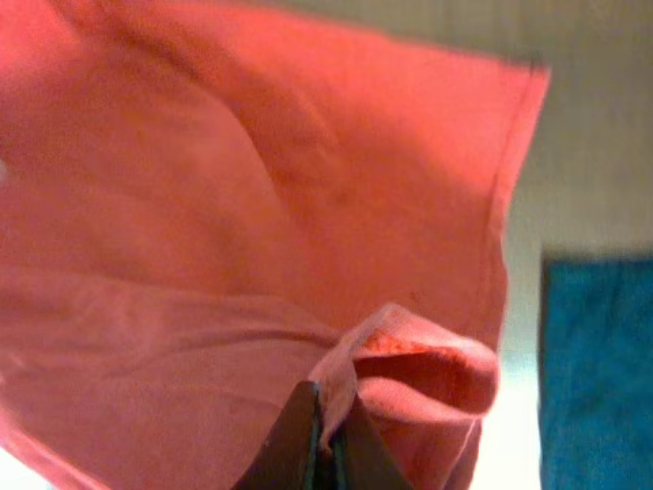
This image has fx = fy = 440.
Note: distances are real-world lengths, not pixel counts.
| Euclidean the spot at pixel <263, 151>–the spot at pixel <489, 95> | 0.193 m |
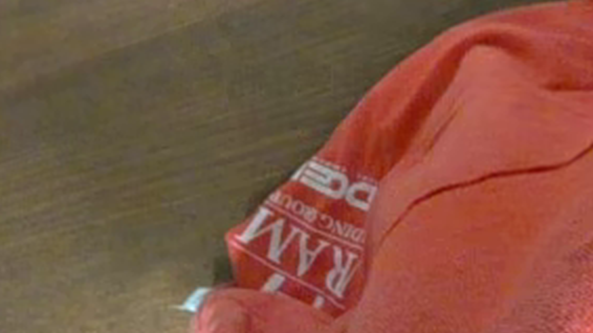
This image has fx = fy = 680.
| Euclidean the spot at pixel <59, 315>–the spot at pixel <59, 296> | 0.012 m |
